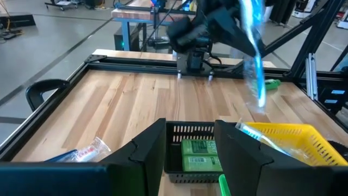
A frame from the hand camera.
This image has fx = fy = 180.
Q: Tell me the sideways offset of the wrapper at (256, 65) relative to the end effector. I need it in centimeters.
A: right 9.4
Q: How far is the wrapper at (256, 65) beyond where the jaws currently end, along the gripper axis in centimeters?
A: 13.2
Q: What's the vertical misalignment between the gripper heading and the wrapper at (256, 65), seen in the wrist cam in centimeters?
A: up 1.9
